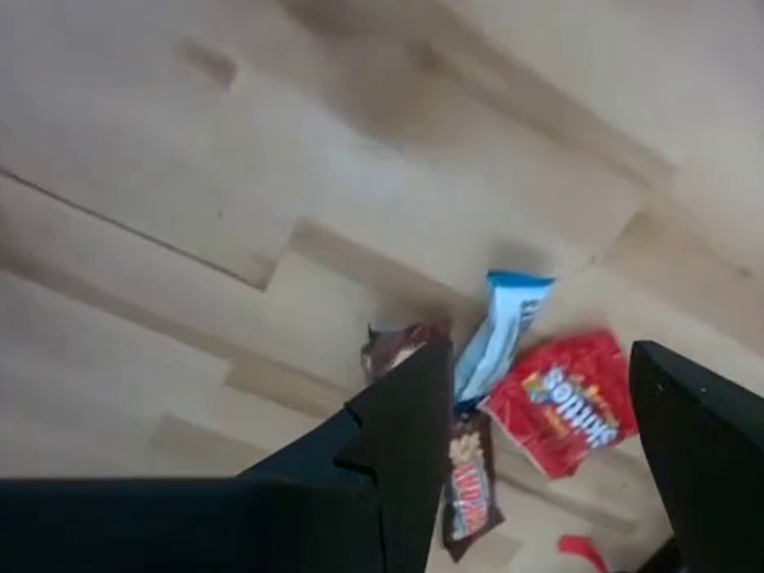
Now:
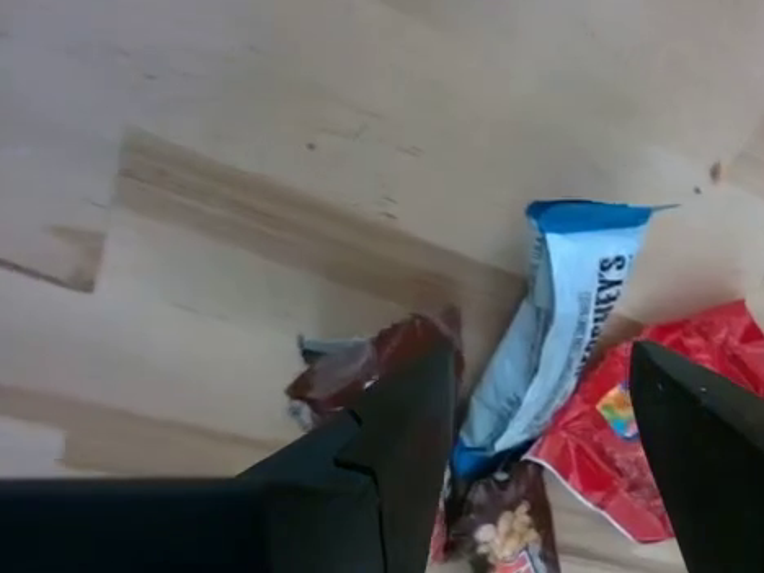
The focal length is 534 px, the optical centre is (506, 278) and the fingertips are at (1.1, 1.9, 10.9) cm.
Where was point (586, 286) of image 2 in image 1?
[513, 314]
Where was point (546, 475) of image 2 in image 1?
[491, 422]
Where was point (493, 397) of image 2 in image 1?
[464, 368]
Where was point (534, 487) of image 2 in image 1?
[483, 427]
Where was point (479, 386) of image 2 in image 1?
[458, 362]
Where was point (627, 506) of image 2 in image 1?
[541, 449]
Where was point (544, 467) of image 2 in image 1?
[490, 416]
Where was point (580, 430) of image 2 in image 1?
[513, 395]
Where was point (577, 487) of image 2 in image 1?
[509, 430]
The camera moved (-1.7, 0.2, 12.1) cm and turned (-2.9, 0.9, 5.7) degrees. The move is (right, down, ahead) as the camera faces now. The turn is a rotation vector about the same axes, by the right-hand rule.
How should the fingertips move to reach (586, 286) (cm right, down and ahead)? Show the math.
Match in image 1: (513, 314)
Lens distortion: small
With the camera's turn undone = (513, 314) rotated by (2.9, -0.9, -5.7) degrees = (507, 287)
Shift in x = 507 - 586 = -79 px
Pixels from centre = 507 - 506 = 1 px
Depth = (focal length × move right - pixels from centre × move ahead) / shift = (534 × (-1.7) - 1 × 12.1) / (-79) = (-907.8 - 12.1) / (-79) = -919.9 / (-79) = 11.6 cm
Right of the camera = (x - centre x) × depth / focal length = (586 - 506) × 11.6 / 534 = 1.7 cm
Down from the camera = (y - centre y) × depth / focal length = (286 - 278) × 11.6 / 534 = 0.2 cm
Offset = (right, down, depth) - fingertips = (1.7, 0.2, 11.6) - (1.1, 1.9, 10.9) = (0.6, -1.7, 0.7) cm
Between the fingers? maybe
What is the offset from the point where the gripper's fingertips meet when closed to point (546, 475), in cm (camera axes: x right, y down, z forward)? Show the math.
Match in image 1: (491, 422)
Lens distortion: small
With the camera's turn undone = (491, 422) rotated by (2.9, -0.9, -5.7) degrees = (496, 395)
Shift in y = 395 - 475 = -80 px
Pixels from centre = 395 - 278 = 117 px
Depth = (focal length × move down - pixels from centre × move ahead) / shift = (534 × 0.2 - 117 × 12.1) / (-80) = (106.8 - 1415.7) / (-80) = -1308.9 / (-80) = 16.4 cm
Right of the camera = (x - centre x) × depth / focal length = (546 - 506) × 16.4 / 534 = 1.2 cm
Down from the camera = (y - centre y) × depth / focal length = (475 - 278) × 16.4 / 534 = 6.1 cm
Offset = (right, down, depth) - fingertips = (1.2, 6.1, 16.4) - (1.1, 1.9, 10.9) = (0.1, 4.2, 5.5) cm
Between the fingers? no
